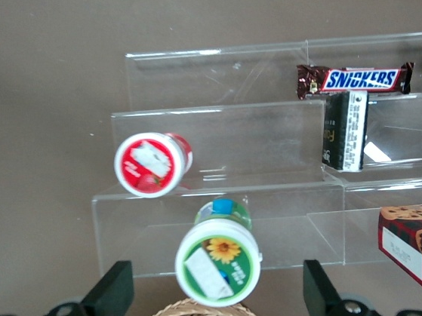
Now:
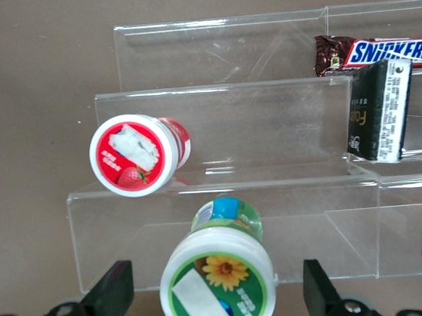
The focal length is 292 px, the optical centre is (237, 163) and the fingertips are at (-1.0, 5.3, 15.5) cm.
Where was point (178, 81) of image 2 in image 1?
[180, 101]
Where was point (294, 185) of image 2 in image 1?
[277, 189]
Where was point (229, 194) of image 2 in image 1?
[225, 197]
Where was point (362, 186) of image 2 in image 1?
[331, 190]
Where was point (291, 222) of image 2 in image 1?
[274, 219]
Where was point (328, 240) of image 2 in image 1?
[304, 233]
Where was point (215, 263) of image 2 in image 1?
[216, 243]
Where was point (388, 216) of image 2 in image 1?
[353, 214]
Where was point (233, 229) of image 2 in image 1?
[229, 220]
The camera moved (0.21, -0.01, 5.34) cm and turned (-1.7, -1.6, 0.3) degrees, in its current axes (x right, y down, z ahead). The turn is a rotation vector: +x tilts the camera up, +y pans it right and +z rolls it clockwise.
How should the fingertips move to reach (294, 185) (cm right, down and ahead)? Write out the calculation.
Same point in image 1: (277, 189)
Lens distortion: small, but the parallax is too slight for a reliable depth
Depth by eye ≈ 21.5 cm
Right of the camera = (x − centre x) × depth ÷ focal length = (294 − 237) × 21.5 ÷ 292 = 4.2 cm
Down from the camera = (y − centre y) × depth ÷ focal length = (185 − 163) × 21.5 ÷ 292 = 1.6 cm
Offset = (right, down, depth) − fingertips = (4.2, 1.6, 21.5) − (-1.0, 5.3, 15.5) = (5.2, -3.7, 6.0) cm
Between the fingers? no
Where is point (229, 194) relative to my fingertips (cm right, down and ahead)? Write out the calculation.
Same point in image 1: (225, 197)
Lens distortion: small
Without the rotation = (225, 197) rotated by (1.7, 1.6, -0.3) degrees = (233, 188)
Parallax in y = 188 − 194 = -6 px, too small to triangulate
Depth by eye ≈ 21.6 cm
Right of the camera = (x − centre x) × depth ÷ focal length = (229 − 237) × 21.6 ÷ 292 = -0.6 cm
Down from the camera = (y − centre y) × depth ÷ focal length = (194 − 163) × 21.6 ÷ 292 = 2.3 cm
Offset = (right, down, depth) − fingertips = (-0.6, 2.3, 21.6) − (-1.0, 5.3, 15.5) = (0.4, -3.0, 6.1) cm
Between the fingers? no
